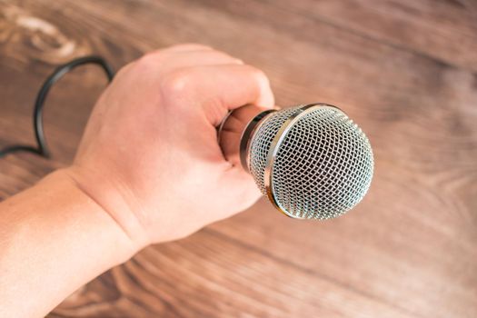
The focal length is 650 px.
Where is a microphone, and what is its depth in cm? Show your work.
Position in the image: (301, 156)
Opposite edges: (221, 125), (370, 183)
Size in the image = √((370 - 221)² + (183 - 125)²) = 160 px
Physical size ≈ 6.6 cm
Depth = focal length × physical size / size in the image = 650 × 6.6 / 160 = 26.8 cm
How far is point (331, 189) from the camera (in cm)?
26.2
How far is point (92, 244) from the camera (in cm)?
32.4
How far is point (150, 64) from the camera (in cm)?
35.7
